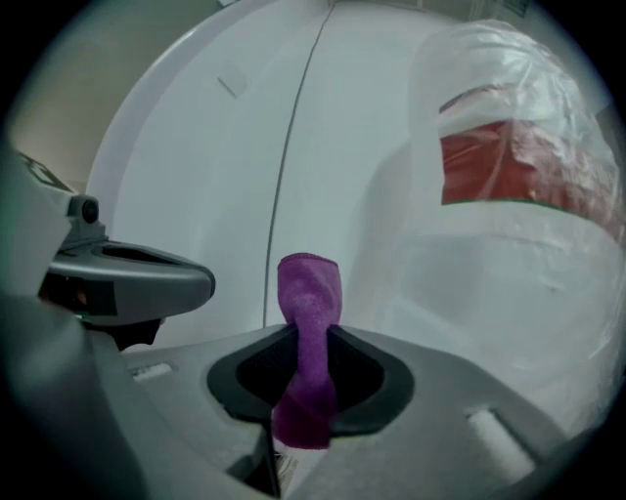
**Question:** Does the camera see the cloth at pixel (x=309, y=292) at a greater distance than the surface at (x=281, y=232)? Return a boolean.
**Answer:** False

**Question:** Work out how far the surface at (x=182, y=277) is from the camera's viewpoint. Measure in centimetres.
**Answer:** 7.0 cm.

**Question:** camera to the surface at (x=338, y=244) distance pls
Measure in centimetres.
**Answer:** 26.7 cm.

**Question:** Distance between the cloth at pixel (x=309, y=292) and the surface at (x=276, y=151) please
Measure in centimetres.
**Answer:** 33.1 cm.

**Question:** Give me the range from the camera to the surface at (x=276, y=151). Measure in centimetres.
**Answer:** 29.9 cm.

**Question:** The surface at (x=281, y=232) is how far from the surface at (x=200, y=226), in centimetres?
**Answer:** 24.4 cm.

**Question:** What is the depth value of the surface at (x=362, y=338), in centimetres?
**Answer:** 7.3 cm.

